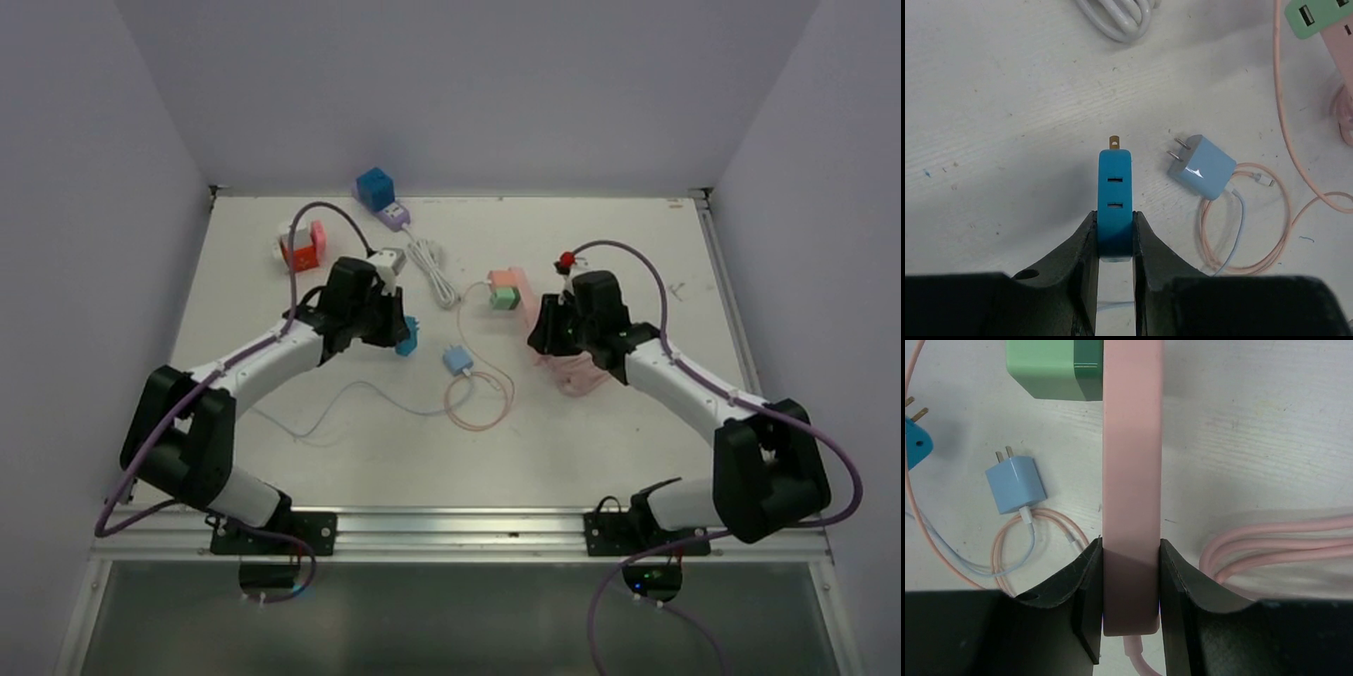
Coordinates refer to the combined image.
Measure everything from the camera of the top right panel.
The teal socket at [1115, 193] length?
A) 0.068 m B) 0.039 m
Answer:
A) 0.068 m
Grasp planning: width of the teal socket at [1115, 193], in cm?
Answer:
1.6 cm
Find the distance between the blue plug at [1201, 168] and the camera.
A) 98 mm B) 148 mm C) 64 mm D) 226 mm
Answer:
D) 226 mm
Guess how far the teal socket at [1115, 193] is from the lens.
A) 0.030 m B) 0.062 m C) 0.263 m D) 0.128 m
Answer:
D) 0.128 m
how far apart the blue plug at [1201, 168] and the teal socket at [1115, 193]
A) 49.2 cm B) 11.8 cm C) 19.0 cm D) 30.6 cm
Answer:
B) 11.8 cm
